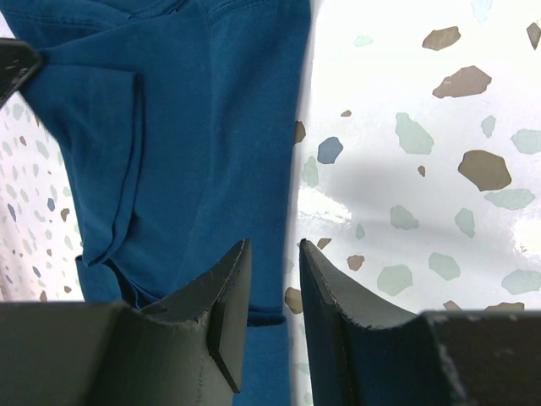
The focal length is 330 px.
How far off is the spot at (199,112) from whoever took this picture?
A: 197 mm
B: 383 mm
A
Depth estimate for the spot at (357,381), please.
A: 30 mm
B: 15 mm
C: 110 mm
D: 57 mm
D
Depth-wise, the spot at (358,386) or the spot at (181,105): which comes first?
A: the spot at (181,105)
B: the spot at (358,386)
B
